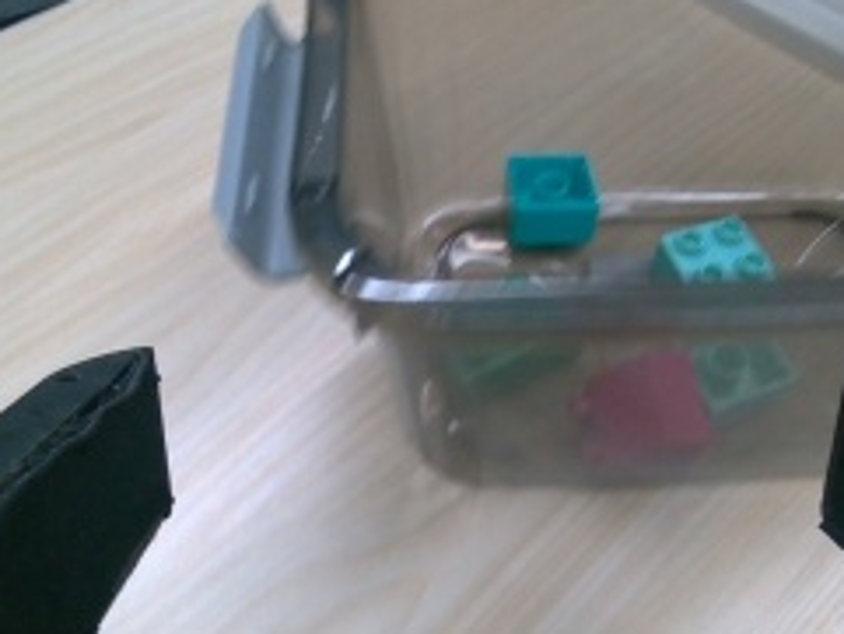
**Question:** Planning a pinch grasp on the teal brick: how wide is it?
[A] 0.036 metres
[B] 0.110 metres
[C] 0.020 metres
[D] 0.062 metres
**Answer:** A

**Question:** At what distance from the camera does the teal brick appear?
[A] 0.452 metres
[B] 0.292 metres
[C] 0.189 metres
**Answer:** B

